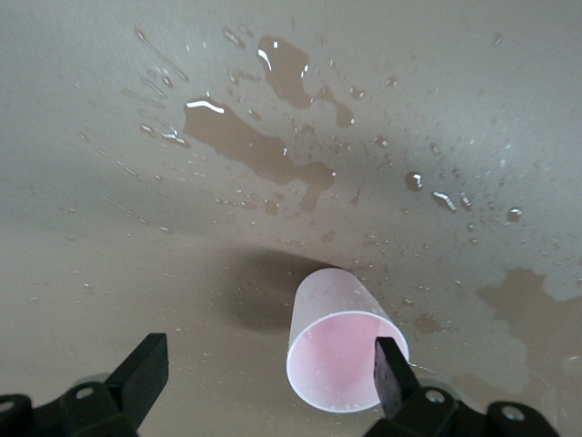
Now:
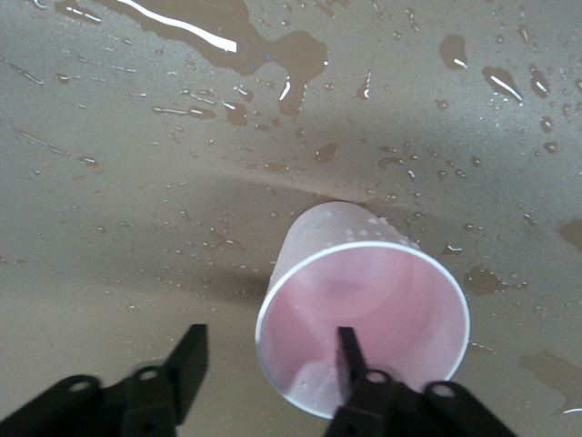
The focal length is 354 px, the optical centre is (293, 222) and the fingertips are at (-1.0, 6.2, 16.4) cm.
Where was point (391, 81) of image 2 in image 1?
[373, 195]
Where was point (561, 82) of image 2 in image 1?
[478, 203]
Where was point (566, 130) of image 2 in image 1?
[482, 231]
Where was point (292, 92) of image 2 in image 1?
[309, 197]
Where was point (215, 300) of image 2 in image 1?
[241, 328]
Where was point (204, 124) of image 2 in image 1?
[249, 212]
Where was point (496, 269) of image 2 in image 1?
[437, 316]
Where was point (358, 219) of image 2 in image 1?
[349, 290]
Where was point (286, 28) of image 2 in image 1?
[309, 159]
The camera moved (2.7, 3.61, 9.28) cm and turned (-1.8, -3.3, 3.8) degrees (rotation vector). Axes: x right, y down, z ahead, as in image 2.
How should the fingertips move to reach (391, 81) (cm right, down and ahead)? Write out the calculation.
Same point in image 1: (373, 195)
Lens distortion: small
With the camera's turn undone = (373, 195) rotated by (1.8, 3.3, -3.8) degrees = (393, 177)
Parallax in y = 177 - 81 = 96 px
Pixels from centre = 177 - 222 = -45 px
Depth = (focal length * move down - pixels from centre * move ahead) / parallax = (354 * 3.61 - (-45) * 9.28) / 96 = (1277.94 - (-417.6)) / 96 = 1695.54 / 96 = 17.7 cm
Right of the camera = (x - centre x) * depth / focal length = (391 - 293) * 17.7 / 354 = 4.9 cm
Down from the camera = (y - centre y) * depth / focal length = (81 - 222) * 17.7 / 354 = -7.0 cm
From the fingertips = (right, down, depth) - fingertips = (4.9, -7.0, 17.7) - (-1.0, 6.2, 16.4) = (5.9, -13.2, 1.3) cm
Between the fingers? no
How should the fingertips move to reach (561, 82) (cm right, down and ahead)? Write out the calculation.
Same point in image 1: (478, 203)
Lens distortion: small
With the camera's turn undone = (478, 203) rotated by (1.8, 3.3, -3.8) degrees = (503, 178)
Parallax in y = 178 - 82 = 96 px
Pixels from centre = 178 - 222 = -44 px
Depth = (focal length * move down - pixels from centre * move ahead) / parallax = (354 * 3.61 - (-44) * 9.28) / 96 = (1277.94 - (-408.32)) / 96 = 1686.26 / 96 = 17.6 cm
Right of the camera: about 13.5 cm
Down from the camera: about -7.0 cm
From the fingertips = (right, down, depth) - fingertips = (13.5, -7.0, 17.6) - (-1.0, 6.2, 16.4) = (14.5, -13.2, 1.2) cm
Between the fingers? no
